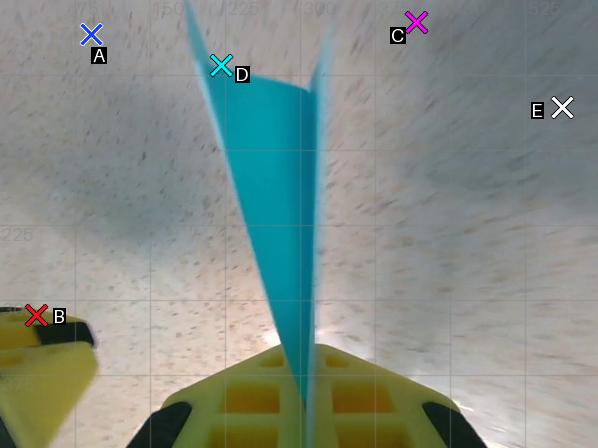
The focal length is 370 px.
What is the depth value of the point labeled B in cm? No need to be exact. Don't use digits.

seventeen centimetres

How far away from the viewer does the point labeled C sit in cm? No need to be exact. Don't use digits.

seventeen centimetres

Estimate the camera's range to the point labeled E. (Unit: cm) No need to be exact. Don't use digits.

fourteen centimetres

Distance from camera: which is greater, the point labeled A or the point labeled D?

the point labeled A

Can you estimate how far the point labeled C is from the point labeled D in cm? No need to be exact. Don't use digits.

eleven centimetres

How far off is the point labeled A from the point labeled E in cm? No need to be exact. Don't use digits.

thirty centimetres

